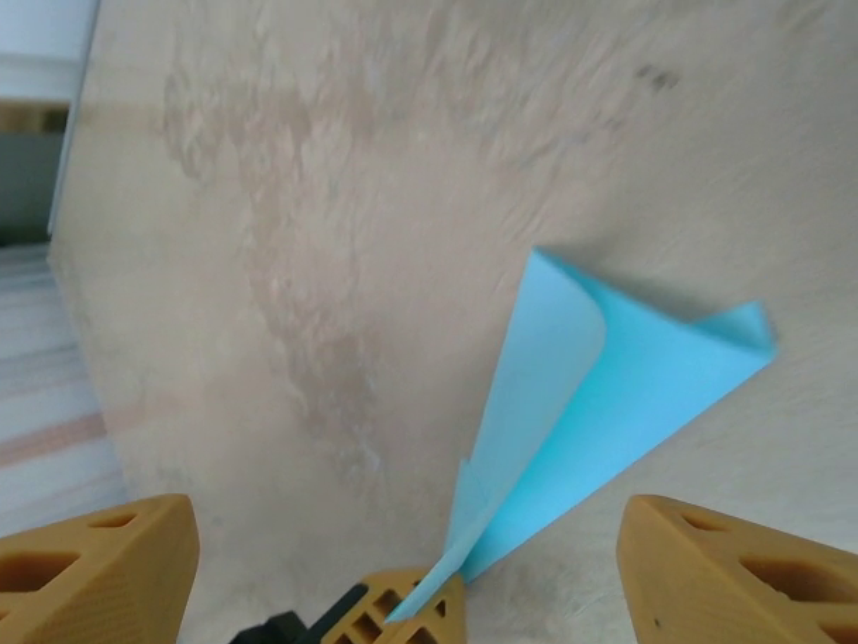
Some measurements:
To grasp the light-blue paper plane, the jaws have to slide right.
The remaining forward travel before the fingers are even with the light-blue paper plane is 89 mm.
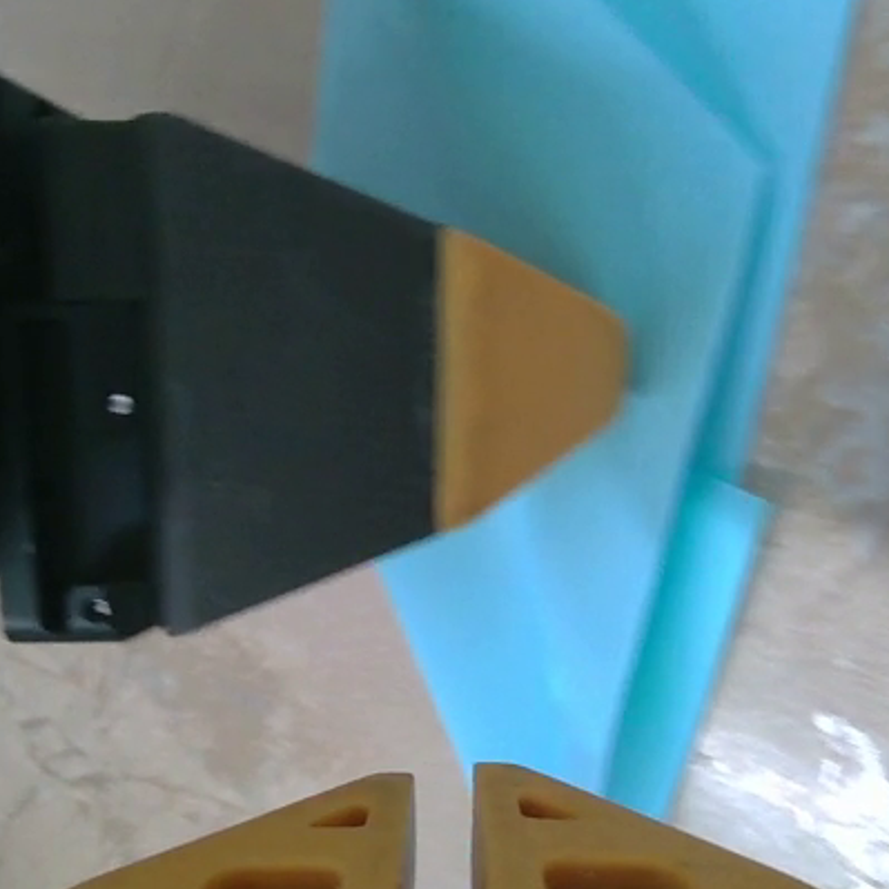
To grasp the light-blue paper sheet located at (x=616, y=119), the jaws have to slide right.
The remaining forward travel before the fingers are even with the light-blue paper sheet is 76 mm.
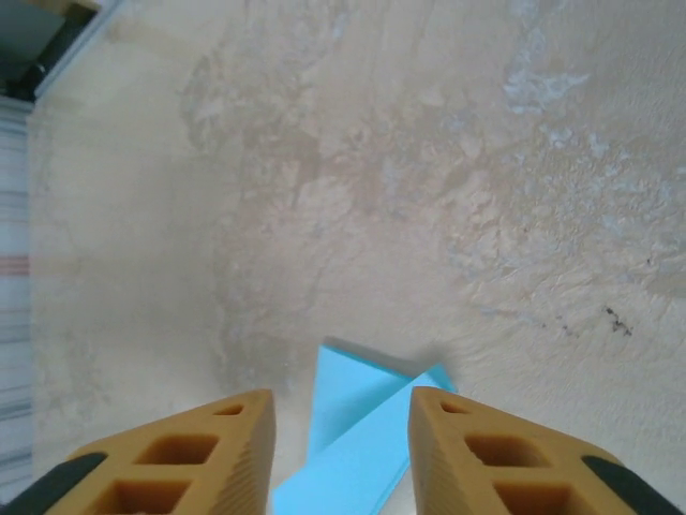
The remaining forward travel before the fingers are even with the light-blue paper plane is 84 mm.
